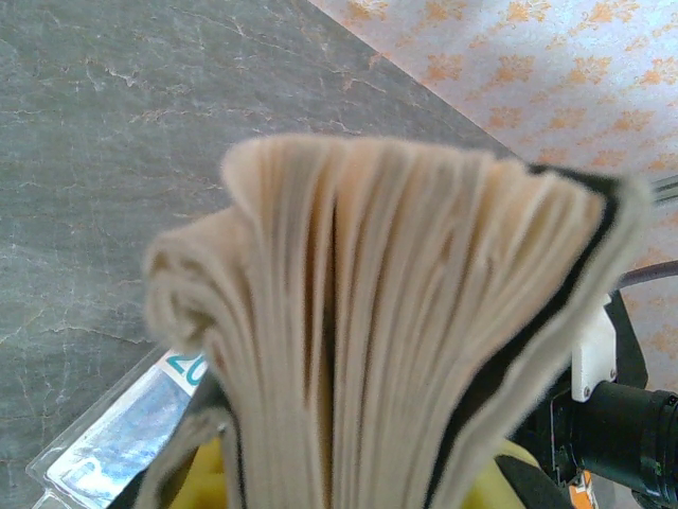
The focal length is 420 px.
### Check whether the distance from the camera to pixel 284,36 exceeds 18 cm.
Yes

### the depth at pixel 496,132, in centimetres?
Depth: 67.6 cm.

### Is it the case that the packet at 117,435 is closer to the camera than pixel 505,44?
Yes

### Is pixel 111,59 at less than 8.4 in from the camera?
No

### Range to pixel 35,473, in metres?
Approximately 0.244 m.

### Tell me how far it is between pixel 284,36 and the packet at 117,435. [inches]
I'd say 16.1 in.

